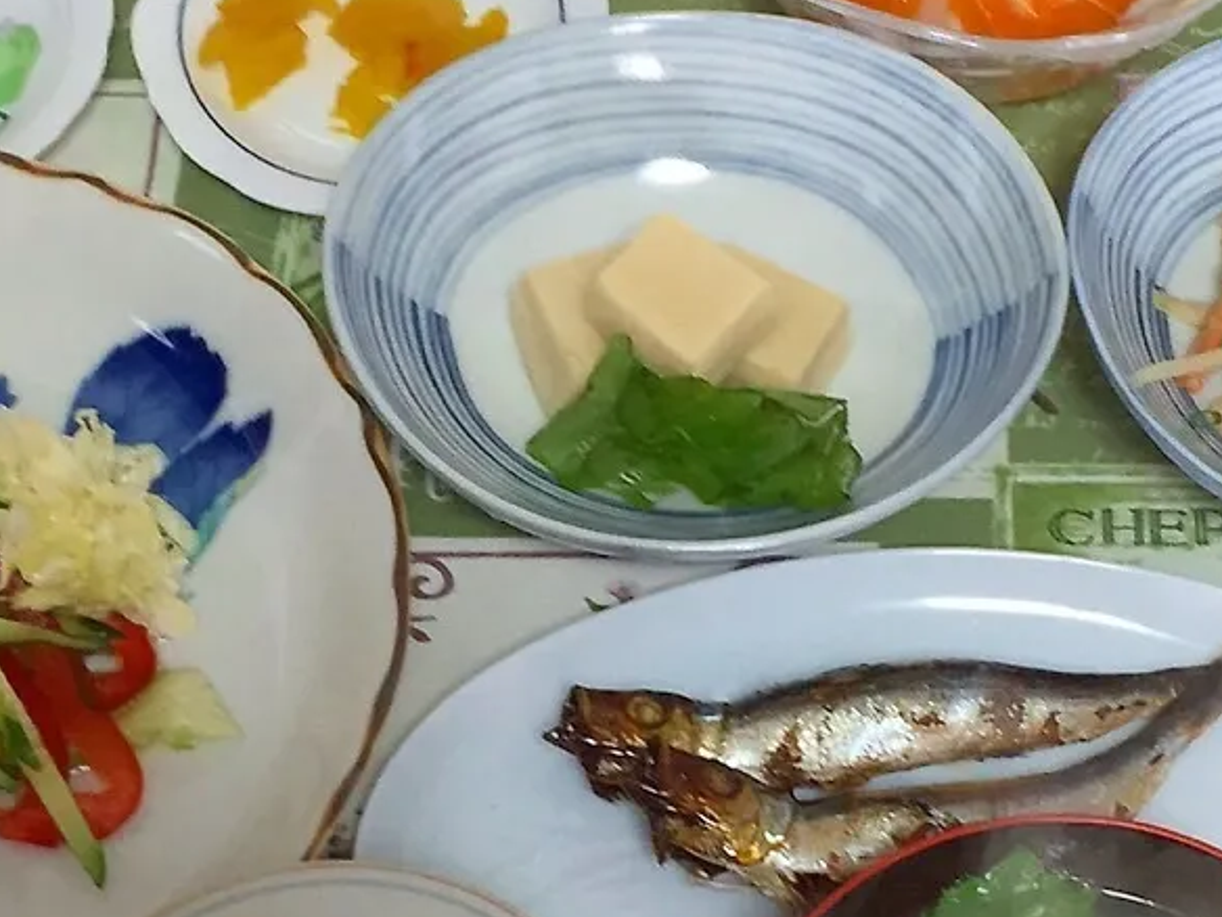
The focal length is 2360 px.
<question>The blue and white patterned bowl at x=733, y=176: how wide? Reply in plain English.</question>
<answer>I'd say 149 millimeters.</answer>
